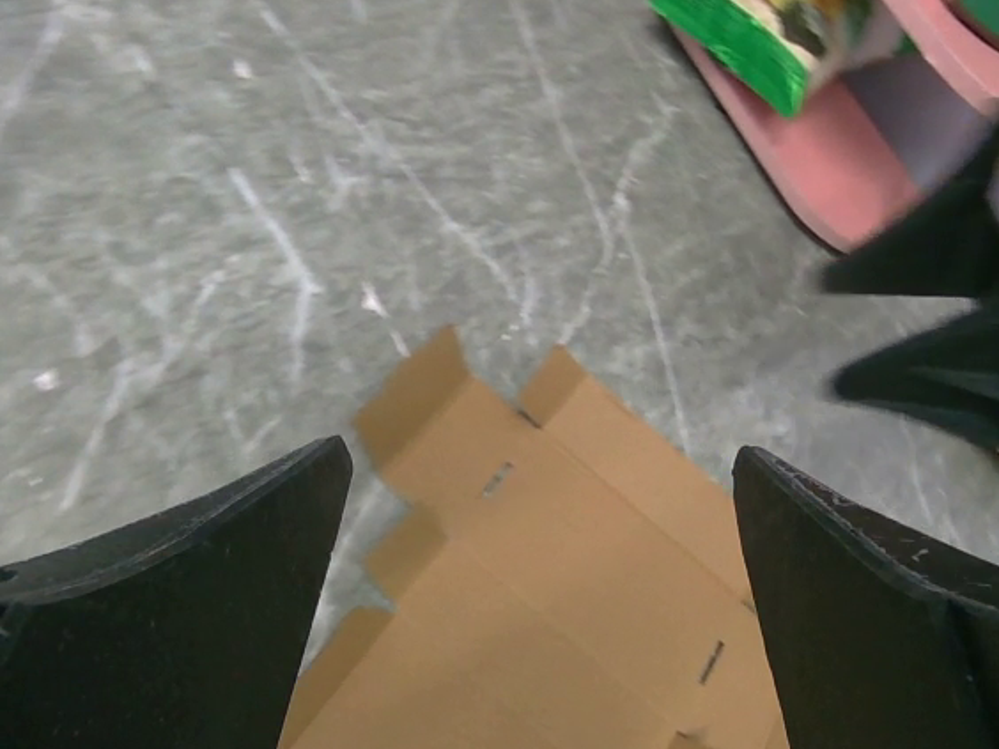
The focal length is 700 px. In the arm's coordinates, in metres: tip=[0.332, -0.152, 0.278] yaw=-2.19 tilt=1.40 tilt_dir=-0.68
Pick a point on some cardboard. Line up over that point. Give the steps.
Cardboard: at (569, 650)
Where the gripper would land: (364, 633)
Error right in the picture ≈ 0.117 m
Error up in the picture ≈ -0.001 m
Picture right, in the arm's axes = (cos(yaw), sin(yaw)) = (cos(-2.19), sin(-2.19)) = (-0.580, -0.814)
Picture up, in the arm's axes = (-sin(yaw), cos(yaw)) = (0.814, -0.580)
Move = error right * picture right + error up * picture up = 0.117 * (-0.580, -0.814) + (-0.001) * (0.814, -0.580) = (-0.069, -0.095) m
Goal = tip + move = (0.332, -0.152) + (-0.069, -0.095) = (0.263, -0.247) m
Length of the move = sqrt((-0.069)^2 + (-0.095)^2) = 0.117 m
Lined up to begin with (within 0.02 m)? 0.117 >= 0.02, so no
